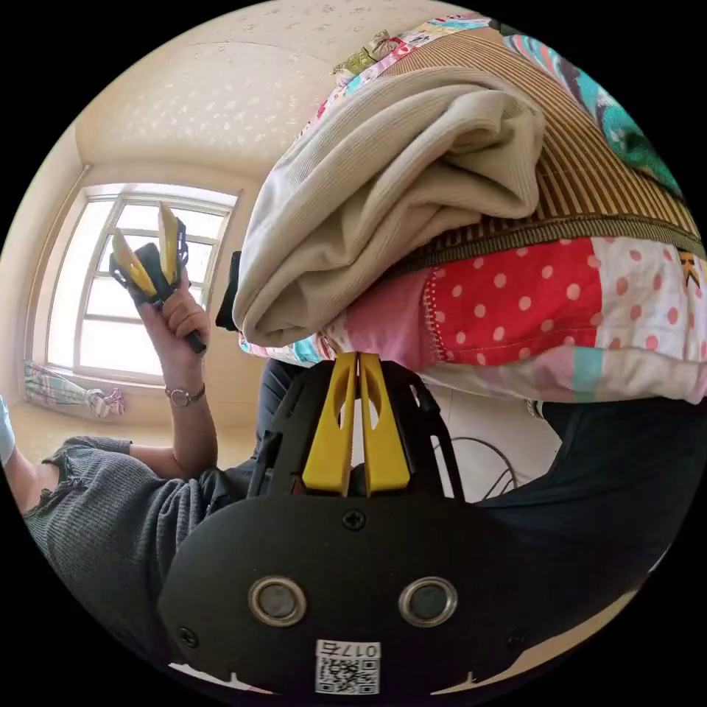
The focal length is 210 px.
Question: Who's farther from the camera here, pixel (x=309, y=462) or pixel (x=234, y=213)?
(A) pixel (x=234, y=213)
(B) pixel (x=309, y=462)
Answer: (A) pixel (x=234, y=213)

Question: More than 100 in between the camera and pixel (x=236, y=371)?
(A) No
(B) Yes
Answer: (A) No

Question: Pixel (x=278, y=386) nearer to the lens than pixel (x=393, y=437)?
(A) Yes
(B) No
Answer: (B) No

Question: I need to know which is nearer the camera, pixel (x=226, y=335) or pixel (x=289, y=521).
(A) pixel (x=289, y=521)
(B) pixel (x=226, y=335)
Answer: (A) pixel (x=289, y=521)

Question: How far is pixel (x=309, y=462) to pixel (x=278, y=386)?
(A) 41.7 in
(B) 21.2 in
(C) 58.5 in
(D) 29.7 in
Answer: (B) 21.2 in

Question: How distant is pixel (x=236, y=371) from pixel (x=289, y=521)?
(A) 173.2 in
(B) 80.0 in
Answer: (B) 80.0 in

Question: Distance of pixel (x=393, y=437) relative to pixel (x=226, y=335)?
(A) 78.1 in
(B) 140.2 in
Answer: (A) 78.1 in

